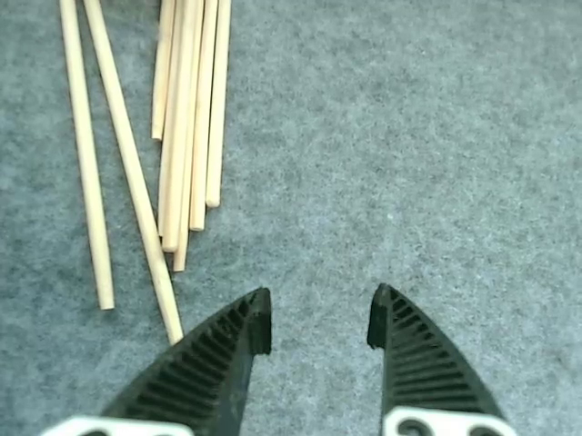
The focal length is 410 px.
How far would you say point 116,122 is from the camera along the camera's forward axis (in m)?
0.155

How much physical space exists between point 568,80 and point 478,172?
0.086m

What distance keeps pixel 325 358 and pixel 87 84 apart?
0.140 metres

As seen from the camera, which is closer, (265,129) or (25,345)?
(25,345)

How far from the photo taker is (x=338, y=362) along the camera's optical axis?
0.159 meters

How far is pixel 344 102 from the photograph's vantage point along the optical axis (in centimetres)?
18.5

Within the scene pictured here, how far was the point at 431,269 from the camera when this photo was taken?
0.177 m

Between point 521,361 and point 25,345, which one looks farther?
point 521,361

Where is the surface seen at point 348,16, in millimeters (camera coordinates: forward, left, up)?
(197, -22, 97)

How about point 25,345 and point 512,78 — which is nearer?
point 25,345

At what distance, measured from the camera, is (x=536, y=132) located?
20.9 cm

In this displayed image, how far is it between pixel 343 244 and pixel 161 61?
4.10 inches

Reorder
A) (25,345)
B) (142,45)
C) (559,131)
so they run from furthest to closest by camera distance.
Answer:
(559,131) > (142,45) > (25,345)

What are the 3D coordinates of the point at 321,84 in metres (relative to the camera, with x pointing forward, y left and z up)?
(0.185, -0.009, 0.060)

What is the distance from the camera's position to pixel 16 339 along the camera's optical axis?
0.136 metres

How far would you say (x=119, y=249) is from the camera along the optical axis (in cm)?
14.9

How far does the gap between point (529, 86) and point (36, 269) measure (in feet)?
0.783

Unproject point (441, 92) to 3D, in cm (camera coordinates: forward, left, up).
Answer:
(20.1, -6.8, 6.2)

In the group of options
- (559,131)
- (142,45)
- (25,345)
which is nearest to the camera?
(25,345)

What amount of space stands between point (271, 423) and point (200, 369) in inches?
2.81

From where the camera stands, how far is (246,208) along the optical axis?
0.163m

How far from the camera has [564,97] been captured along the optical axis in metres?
0.219

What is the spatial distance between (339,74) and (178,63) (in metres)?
0.071
